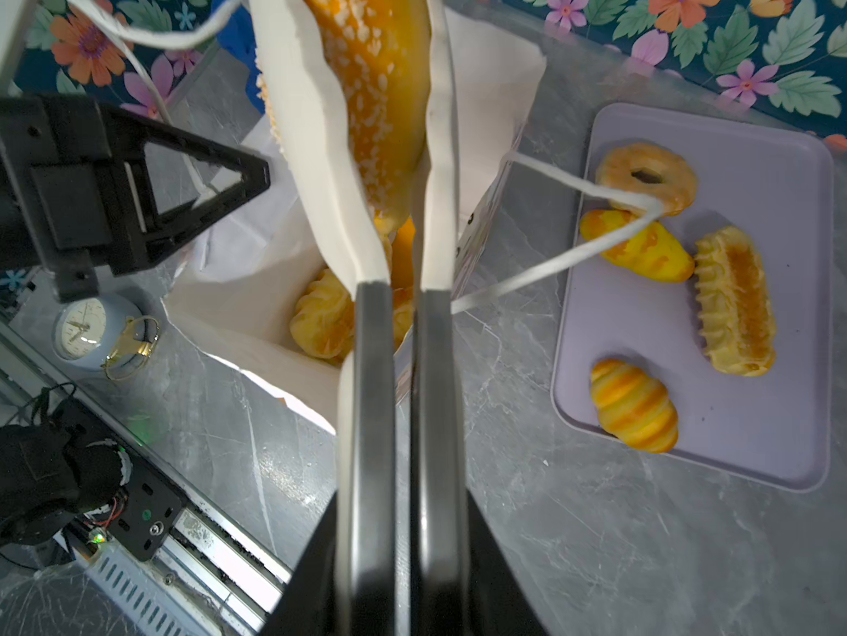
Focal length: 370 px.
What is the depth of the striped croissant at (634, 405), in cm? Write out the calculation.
Physical size ≈ 6.5 cm
Edges: (615, 437), (652, 377)
Apparent size = √((652 − 615)² + (437 − 377)²) = 70 px
Distance = focal length × physical size / apparent size = 370 × 6.5 / 70 = 34.4 cm
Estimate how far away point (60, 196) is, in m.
0.13
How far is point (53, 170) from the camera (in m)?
0.13
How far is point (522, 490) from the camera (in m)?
0.39
